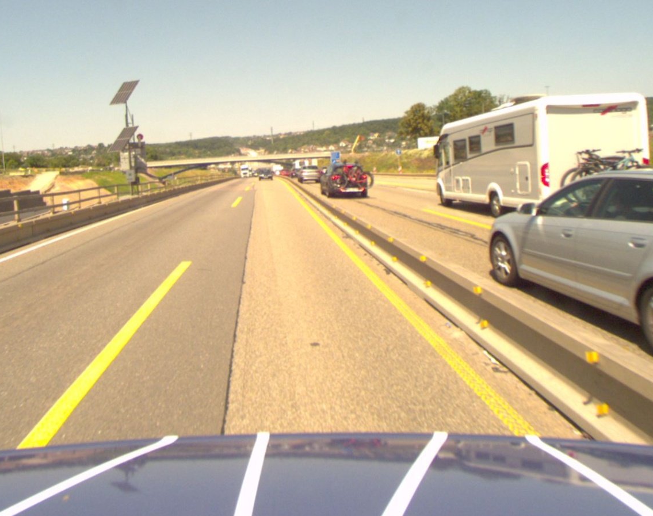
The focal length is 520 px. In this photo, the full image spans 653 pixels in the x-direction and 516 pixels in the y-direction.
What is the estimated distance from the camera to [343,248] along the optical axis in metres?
10.4

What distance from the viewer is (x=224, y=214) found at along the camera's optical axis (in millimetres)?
17585

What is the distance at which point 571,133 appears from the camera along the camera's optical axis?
416 inches

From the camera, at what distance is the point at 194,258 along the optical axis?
9.41 metres

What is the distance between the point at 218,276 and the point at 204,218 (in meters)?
8.75

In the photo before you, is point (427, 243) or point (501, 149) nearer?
point (427, 243)

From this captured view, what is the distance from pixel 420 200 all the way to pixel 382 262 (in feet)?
45.8

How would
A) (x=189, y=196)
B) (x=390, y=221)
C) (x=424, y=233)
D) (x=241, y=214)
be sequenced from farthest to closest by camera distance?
(x=189, y=196) > (x=241, y=214) > (x=390, y=221) > (x=424, y=233)

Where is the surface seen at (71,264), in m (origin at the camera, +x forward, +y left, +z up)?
(8.84, 4.51, -0.15)

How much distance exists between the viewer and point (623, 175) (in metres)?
10.1

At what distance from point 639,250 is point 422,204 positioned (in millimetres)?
15298

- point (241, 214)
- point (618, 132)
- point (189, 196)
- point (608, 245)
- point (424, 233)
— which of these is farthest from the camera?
point (189, 196)

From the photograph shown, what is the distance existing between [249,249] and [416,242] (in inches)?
134

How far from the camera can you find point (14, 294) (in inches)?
269

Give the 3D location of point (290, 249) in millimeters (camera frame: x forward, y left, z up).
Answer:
(10317, 763, 185)

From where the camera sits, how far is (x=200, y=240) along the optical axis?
1182cm

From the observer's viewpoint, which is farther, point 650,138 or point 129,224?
point 129,224

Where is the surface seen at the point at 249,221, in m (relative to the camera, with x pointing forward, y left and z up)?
(15.45, 2.35, 1.10)

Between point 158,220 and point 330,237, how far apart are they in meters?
6.95

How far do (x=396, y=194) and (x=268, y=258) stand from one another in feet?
55.8

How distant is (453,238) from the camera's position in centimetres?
1143

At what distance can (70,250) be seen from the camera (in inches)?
407

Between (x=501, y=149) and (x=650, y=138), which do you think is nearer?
(x=650, y=138)
